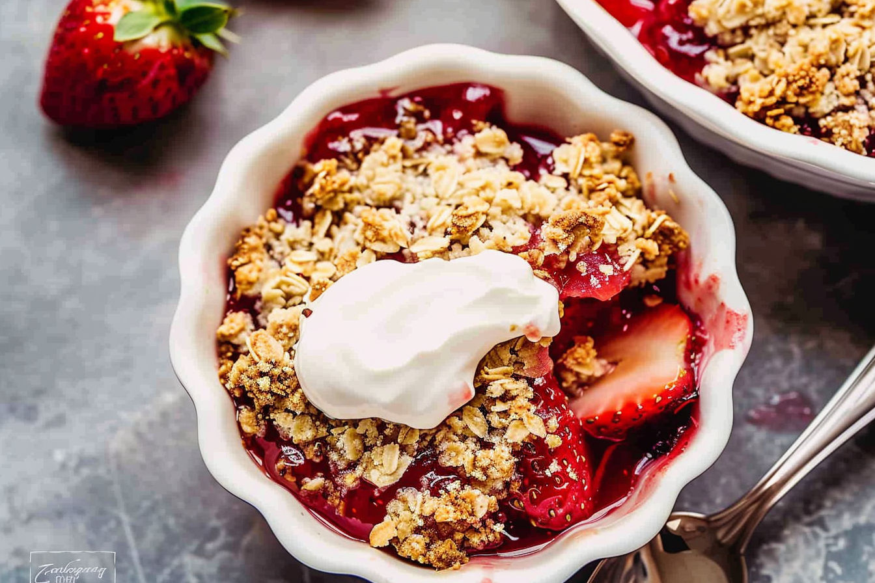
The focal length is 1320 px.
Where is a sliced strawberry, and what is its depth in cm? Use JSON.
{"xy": [554, 466], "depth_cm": 25.3}
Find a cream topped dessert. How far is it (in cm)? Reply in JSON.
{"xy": [444, 307], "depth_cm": 24.8}
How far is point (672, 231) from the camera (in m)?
0.267
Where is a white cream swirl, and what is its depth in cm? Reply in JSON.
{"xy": [416, 335], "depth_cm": 24.8}
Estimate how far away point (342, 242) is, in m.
0.266
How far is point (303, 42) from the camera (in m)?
0.319
